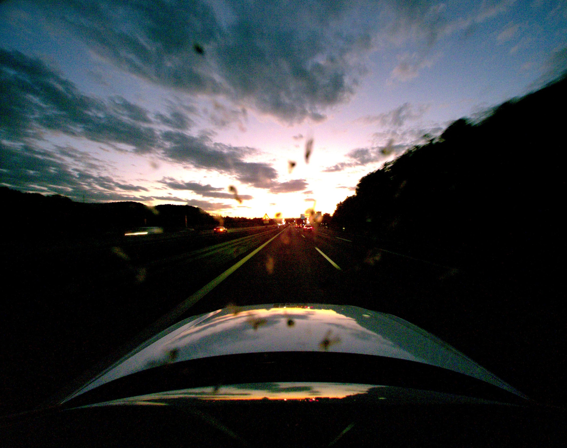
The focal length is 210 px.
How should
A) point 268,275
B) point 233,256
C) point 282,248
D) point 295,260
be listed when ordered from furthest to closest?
point 282,248 > point 233,256 > point 295,260 > point 268,275

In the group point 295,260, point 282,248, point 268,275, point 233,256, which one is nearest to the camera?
point 268,275

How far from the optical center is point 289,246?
579 inches

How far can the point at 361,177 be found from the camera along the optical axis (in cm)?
5973

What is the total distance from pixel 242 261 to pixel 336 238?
1455 cm

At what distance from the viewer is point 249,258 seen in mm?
9521

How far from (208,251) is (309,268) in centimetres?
381

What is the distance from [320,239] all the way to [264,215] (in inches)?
461

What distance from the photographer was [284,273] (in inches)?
257

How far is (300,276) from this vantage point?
6.18m

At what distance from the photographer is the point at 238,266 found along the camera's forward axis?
770 centimetres

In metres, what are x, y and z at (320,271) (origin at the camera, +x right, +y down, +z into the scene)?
(1.04, 1.52, 6.70)

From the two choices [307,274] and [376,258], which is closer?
[307,274]

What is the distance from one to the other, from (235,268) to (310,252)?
4.85 meters

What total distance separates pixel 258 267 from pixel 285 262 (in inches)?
51.6

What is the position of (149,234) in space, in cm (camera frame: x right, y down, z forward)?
(-2072, 178, 3178)

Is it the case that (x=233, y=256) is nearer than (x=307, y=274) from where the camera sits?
No

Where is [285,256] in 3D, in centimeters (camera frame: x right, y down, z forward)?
(-10, 158, 1009)

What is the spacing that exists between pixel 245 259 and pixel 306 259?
2734mm

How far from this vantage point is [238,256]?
10118 mm

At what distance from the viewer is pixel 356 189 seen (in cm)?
5981

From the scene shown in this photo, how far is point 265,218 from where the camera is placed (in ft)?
99.1
